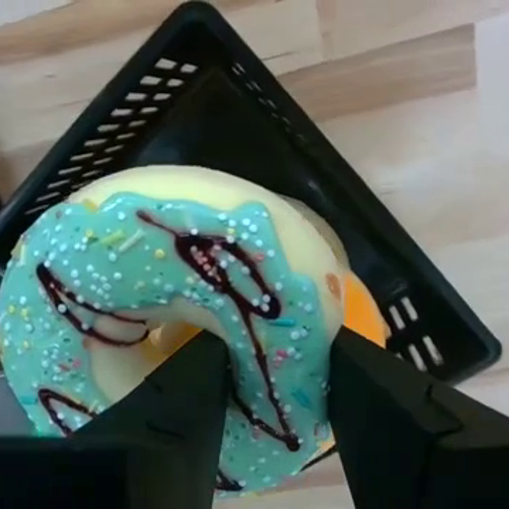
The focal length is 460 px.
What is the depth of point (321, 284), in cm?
8.6
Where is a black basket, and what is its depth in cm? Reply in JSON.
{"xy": [194, 106], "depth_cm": 17.4}
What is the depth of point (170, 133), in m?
0.180
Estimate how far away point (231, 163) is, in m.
0.183
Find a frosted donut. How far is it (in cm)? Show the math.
Location: (171, 245)
Edges: (9, 264), (327, 365)
Span in the image = √((327 - 9)² + (365 - 264)²) = 334 px
True span ≈ 6.4 cm
Depth = focal length · true span / span in the image = 460 · 6.4 / 334 = 8.8 cm
